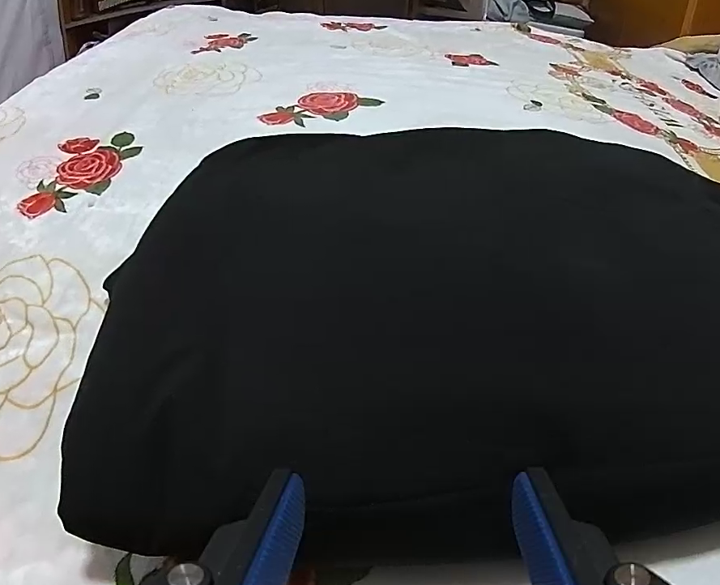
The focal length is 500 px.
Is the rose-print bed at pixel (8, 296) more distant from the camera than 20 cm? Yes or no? Yes.
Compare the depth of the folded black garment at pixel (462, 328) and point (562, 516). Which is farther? The folded black garment at pixel (462, 328).
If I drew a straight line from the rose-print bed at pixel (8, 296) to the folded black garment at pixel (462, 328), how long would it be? 37.1 cm.
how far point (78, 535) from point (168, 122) 55.1 cm.
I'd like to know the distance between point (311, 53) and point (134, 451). 86.8 cm.
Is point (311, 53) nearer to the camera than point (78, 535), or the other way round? Point (78, 535).
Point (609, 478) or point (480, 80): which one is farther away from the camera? Point (480, 80).
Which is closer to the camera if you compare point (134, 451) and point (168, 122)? Point (134, 451).
